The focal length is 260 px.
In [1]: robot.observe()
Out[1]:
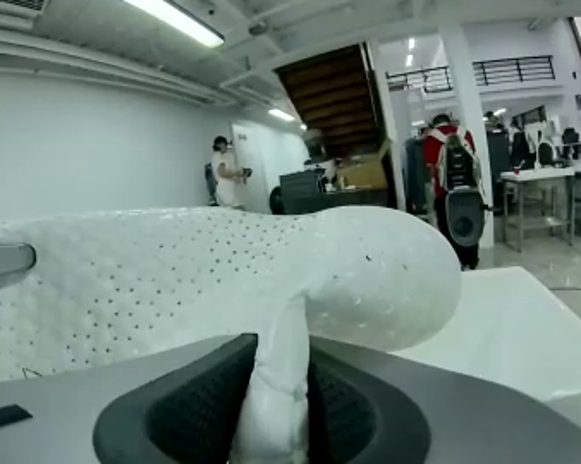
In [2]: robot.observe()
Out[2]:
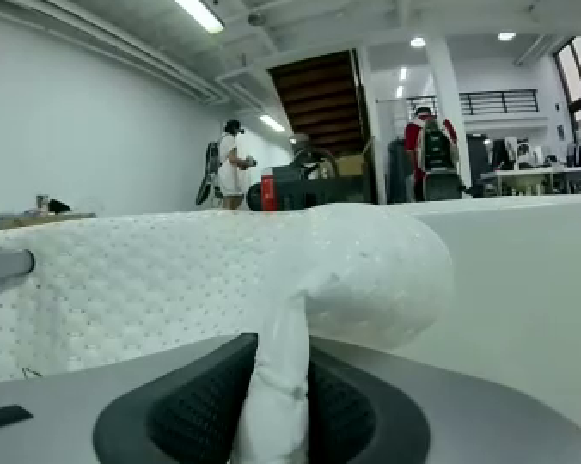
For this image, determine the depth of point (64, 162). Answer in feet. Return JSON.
{"answer_ft": 6.2}
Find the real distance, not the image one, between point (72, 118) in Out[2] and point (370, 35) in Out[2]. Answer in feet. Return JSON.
{"answer_ft": 11.3}
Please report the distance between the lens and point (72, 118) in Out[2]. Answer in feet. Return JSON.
{"answer_ft": 6.3}
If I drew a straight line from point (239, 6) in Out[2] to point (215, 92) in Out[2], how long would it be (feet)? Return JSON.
{"answer_ft": 5.6}
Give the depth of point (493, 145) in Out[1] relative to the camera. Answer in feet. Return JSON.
{"answer_ft": 8.2}
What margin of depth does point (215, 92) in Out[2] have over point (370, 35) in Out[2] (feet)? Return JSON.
{"answer_ft": 3.2}
